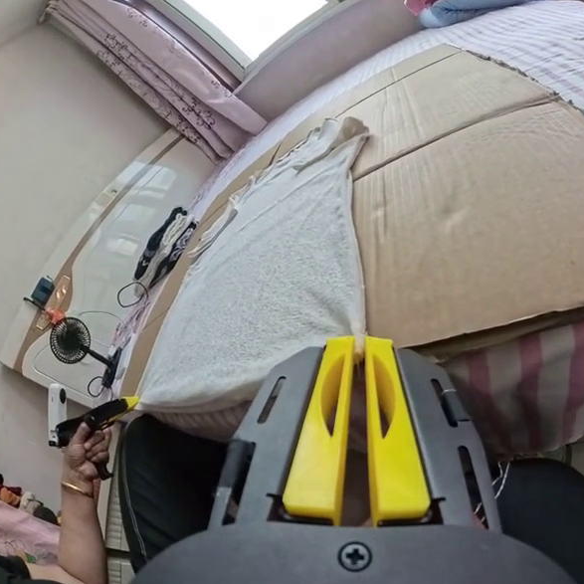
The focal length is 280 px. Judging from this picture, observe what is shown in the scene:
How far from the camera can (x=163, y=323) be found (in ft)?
2.824

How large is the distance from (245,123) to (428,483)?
3.149m

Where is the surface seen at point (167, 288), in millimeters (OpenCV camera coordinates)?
(-558, -34, 1217)

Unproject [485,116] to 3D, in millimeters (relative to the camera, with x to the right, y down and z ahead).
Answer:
(260, -277, 310)

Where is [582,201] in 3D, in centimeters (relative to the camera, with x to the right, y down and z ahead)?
(24.6, -9.9, 15.4)

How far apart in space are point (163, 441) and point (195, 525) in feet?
0.896

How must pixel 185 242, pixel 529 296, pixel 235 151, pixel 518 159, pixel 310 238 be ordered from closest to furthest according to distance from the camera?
pixel 529 296, pixel 518 159, pixel 310 238, pixel 185 242, pixel 235 151

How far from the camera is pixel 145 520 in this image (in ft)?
1.722

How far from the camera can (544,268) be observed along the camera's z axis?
0.520ft

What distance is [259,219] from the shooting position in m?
0.714

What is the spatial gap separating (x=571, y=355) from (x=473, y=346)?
0.272 feet

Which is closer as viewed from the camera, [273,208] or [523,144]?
[523,144]

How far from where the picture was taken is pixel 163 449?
2.358ft

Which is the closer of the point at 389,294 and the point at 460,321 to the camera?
the point at 460,321

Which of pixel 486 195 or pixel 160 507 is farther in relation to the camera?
pixel 160 507

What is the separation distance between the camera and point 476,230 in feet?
0.743

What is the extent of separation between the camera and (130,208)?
2.212 metres

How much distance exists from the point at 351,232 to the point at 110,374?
1485 millimetres

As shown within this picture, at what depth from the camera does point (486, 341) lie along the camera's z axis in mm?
172

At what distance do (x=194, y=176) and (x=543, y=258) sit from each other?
311.6 centimetres

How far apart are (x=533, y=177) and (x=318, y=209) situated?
0.332 metres

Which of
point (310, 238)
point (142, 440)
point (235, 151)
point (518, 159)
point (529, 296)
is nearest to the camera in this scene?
point (529, 296)

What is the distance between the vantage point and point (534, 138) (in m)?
0.225
